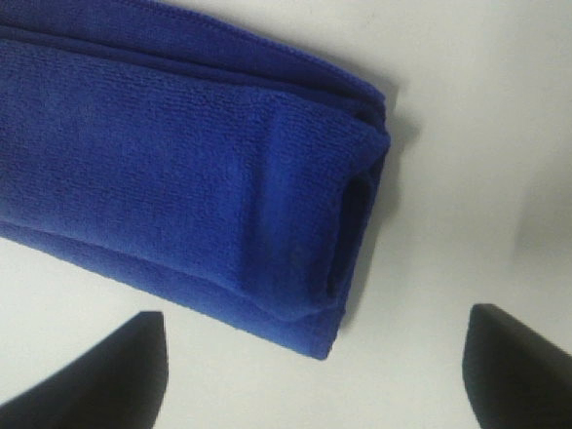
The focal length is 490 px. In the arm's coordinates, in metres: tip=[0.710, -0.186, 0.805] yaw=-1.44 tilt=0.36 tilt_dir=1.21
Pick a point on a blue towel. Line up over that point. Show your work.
Blue towel: at (189, 158)
Going straight down, the gripper lands at: (350, 288)
Gap right in the picture ≈ -0.048 m
Gap up in the picture ≈ 0.042 m
Picture right, in the arm's axes = (cos(yaw), sin(yaw)) = (cos(-1.44), sin(-1.44)) = (0.130, -0.991)
Picture up, in the arm's axes = (-sin(yaw), cos(yaw)) = (0.991, 0.130)
Move = gap right * picture right + gap up * picture up = -0.048 * (0.130, -0.991) + 0.042 * (0.991, 0.130) = (0.035, 0.053) m
New position = tip + move = (0.710, -0.186) + (0.035, 0.053) = (0.745, -0.133) m
Distance to move = sqrt(0.035^2 + 0.053^2) = 0.064 m
Lined up before moving (within 0.02 m)? 0.064 >= 0.02, so no
